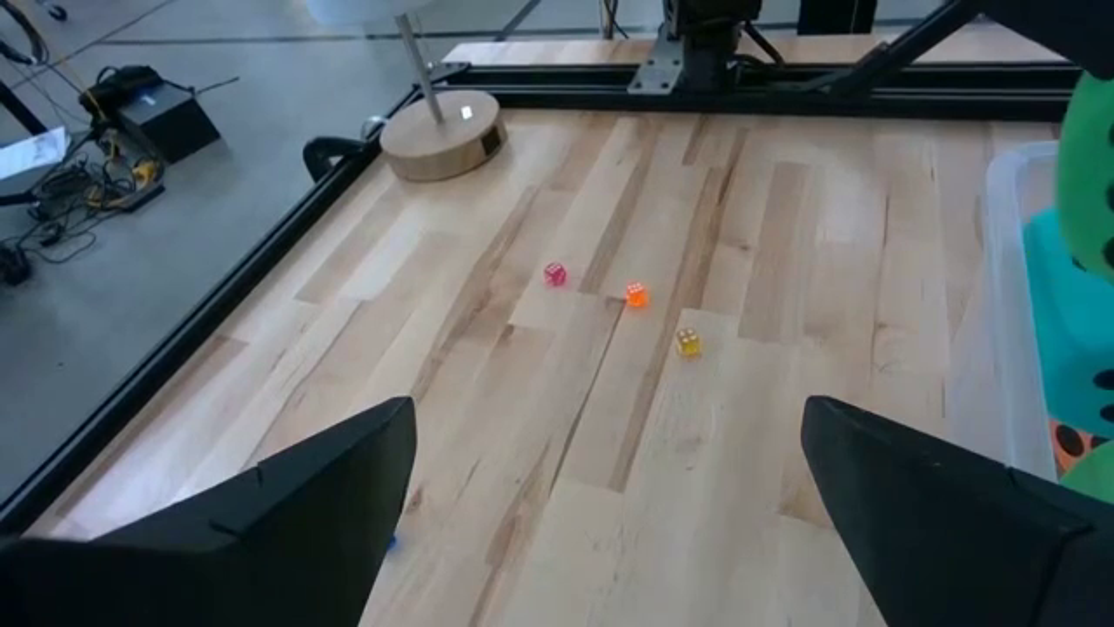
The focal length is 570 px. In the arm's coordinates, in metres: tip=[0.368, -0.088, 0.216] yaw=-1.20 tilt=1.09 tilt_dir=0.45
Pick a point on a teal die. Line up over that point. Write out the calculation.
Teal die: at (1073, 295)
Spot straight below the gripper: below the image
Offset right in the image ≈ 0.171 m
Offset up in the image ≈ 0.088 m
Image right, in the arm's axes = (cos(yaw), sin(yaw)) = (cos(-1.20), sin(-1.20)) = (0.362, -0.932)
Image up, in the arm's axes = (-sin(yaw), cos(yaw)) = (0.932, 0.362)
Move = offset right × image right + offset up × image up = 0.171 × (0.362, -0.932) + 0.088 × (0.932, 0.362) = (0.144, -0.128) m
Goal = tip + move = (0.368, -0.088) + (0.144, -0.128) = (0.512, -0.216) m
Length of the move = √(0.144² + (-0.128)²) = 0.193 m
Lined up already (within 0.02 m)? 0.193 ≥ 0.02, so no
